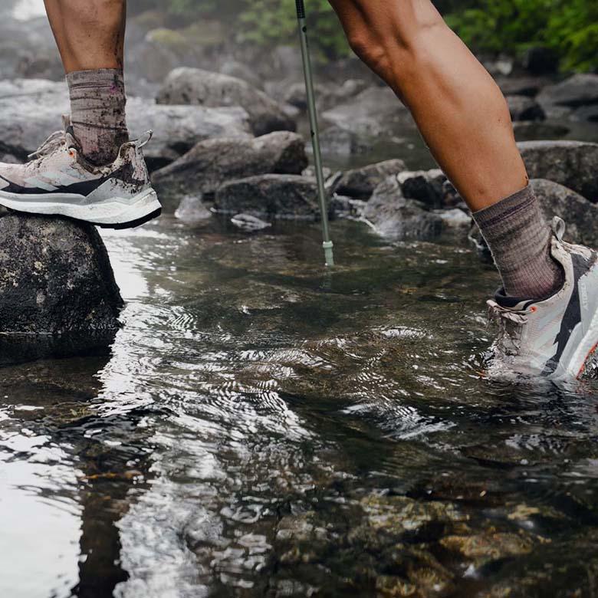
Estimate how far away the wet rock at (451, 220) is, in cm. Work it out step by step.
Edge pixels: (440, 219), (471, 217)
Actual size ~ 22.2 cm
Size in pixels = sqrt((471 - 440)**2 + (219 - 217)**2) = 31 px
Focal length ~ 760 px
Depth = focal length * actual size / size in pixels = 760 * 22.2 / 31 = 544.3 cm
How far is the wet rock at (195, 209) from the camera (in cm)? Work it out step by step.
Edge pixels: (174, 213), (212, 213)
Actual size ~ 29.4 cm
Size in pixels = 212 - 174 = 38 px
Depth = focal length * actual size / size in pixels = 760 * 29.4 / 38 = 588.0 cm
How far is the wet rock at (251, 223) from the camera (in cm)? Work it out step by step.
Edge pixels: (232, 217), (270, 227)
Actual size ~ 28.8 cm
Size in pixels = sqrt((270 - 232)**2 + (227 - 217)**2) = 39 px
Depth = focal length * actual size / size in pixels = 760 * 28.8 / 39 = 561.2 cm
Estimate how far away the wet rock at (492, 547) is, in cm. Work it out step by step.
Edge pixels: (443, 547), (532, 539)
Actual size ~ 16.5 cm
Size in pixels = sqrt((532 - 443)**2 + (547 - 539)**2) = 89 px
Depth = focal length * actual size / size in pixels = 760 * 16.5 / 89 = 140.9 cm
